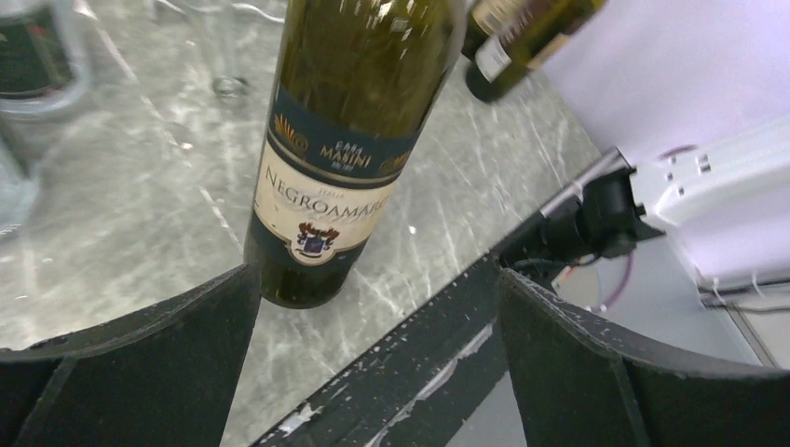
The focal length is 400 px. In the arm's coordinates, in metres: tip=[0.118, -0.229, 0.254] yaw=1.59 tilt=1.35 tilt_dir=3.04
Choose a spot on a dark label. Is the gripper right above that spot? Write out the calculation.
Dark label: at (36, 74)
Where the gripper would land: (254, 348)
Offset right in the image: about -0.187 m
Offset up in the image: about 0.169 m
Image right, in the arm's axes = (cos(yaw), sin(yaw)) = (cos(1.59), sin(1.59)) = (-0.019, 1.000)
Image up, in the arm's axes = (-sin(yaw), cos(yaw)) = (-1.000, -0.019)
Move = offset right * image right + offset up * image up = -0.187 * (-0.019, 1.000) + 0.169 * (-1.000, -0.019) = (-0.165, -0.190) m
Goal = tip + move = (0.118, -0.229) + (-0.165, -0.190) = (-0.047, -0.419) m
Length of the move = sqrt((-0.165)^2 + (-0.190)^2) = 0.252 m
Lined up (within 0.02 m)? 0.252 >= 0.02, so no
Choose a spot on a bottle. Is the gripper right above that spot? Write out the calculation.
Bottle: at (369, 50)
Where the gripper would land: (254, 348)
Offset right in the image: about -0.019 m, after correcting for the viewing angle (in raw pixels, the point is right of the landing spot)
Offset up in the image: about 0.076 m
Image right, in the arm's axes = (cos(yaw), sin(yaw)) = (cos(1.59), sin(1.59)) = (-0.019, 1.000)
Image up, in the arm's axes = (-sin(yaw), cos(yaw)) = (-1.000, -0.019)
Move = offset right * image right + offset up * image up = -0.019 * (-0.019, 1.000) + 0.076 * (-1.000, -0.019) = (-0.076, -0.020) m
Goal = tip + move = (0.118, -0.229) + (-0.076, -0.020) = (0.042, -0.249) m
Length of the move = sqrt((-0.076)^2 + (-0.020)^2) = 0.079 m
Lined up (within 0.02 m)? 0.079 >= 0.02, so no
